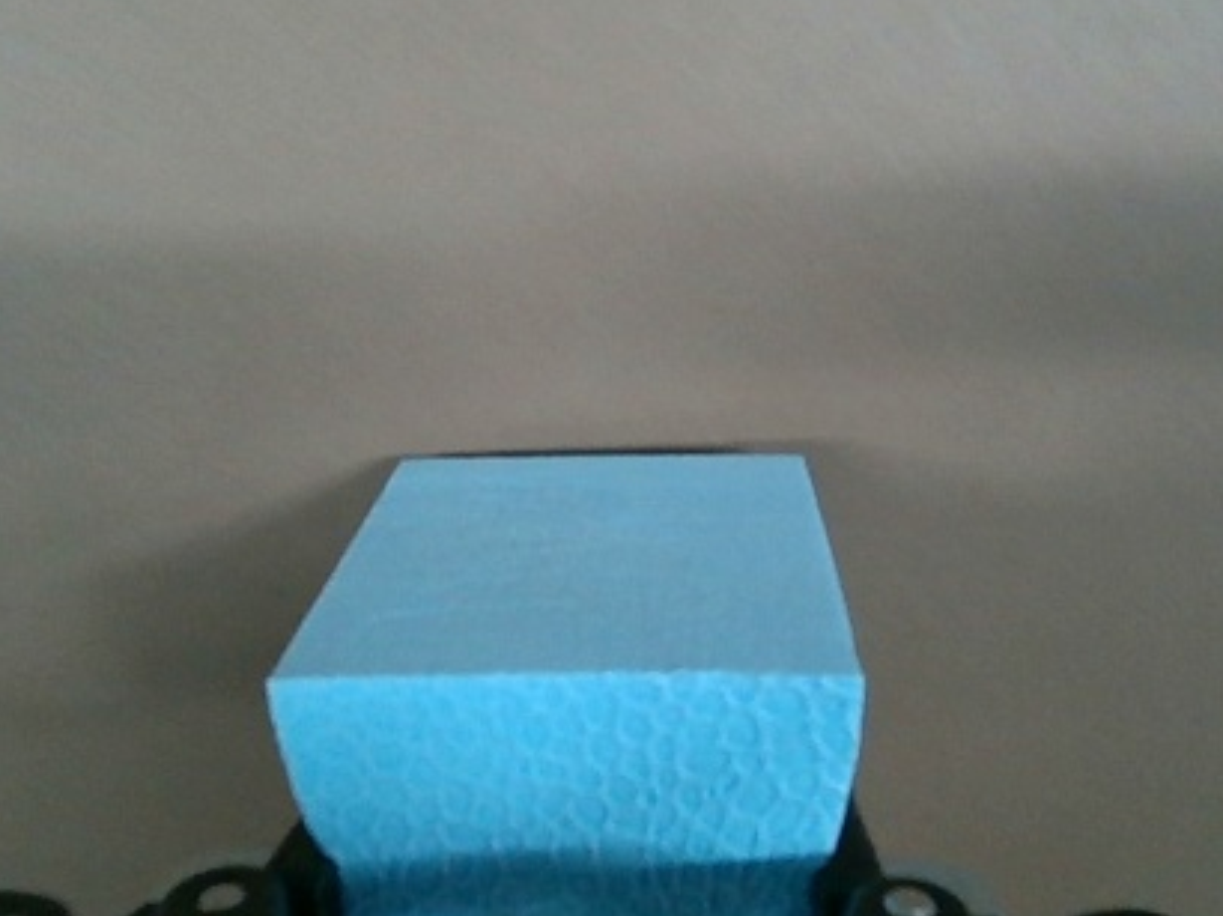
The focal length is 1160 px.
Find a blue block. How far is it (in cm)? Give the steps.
Location: (571, 684)
Edge pixels: (291, 783), (852, 779)
Span in the image = sqrt((852 - 291)^2 + (783 - 779)^2) = 561 px
True span ≈ 6.0 cm
Depth = focal length * true span / span in the image = 1160 * 6.0 / 561 = 12.4 cm
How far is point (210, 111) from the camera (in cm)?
15.4
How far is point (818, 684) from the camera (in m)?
0.120
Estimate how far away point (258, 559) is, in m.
0.169
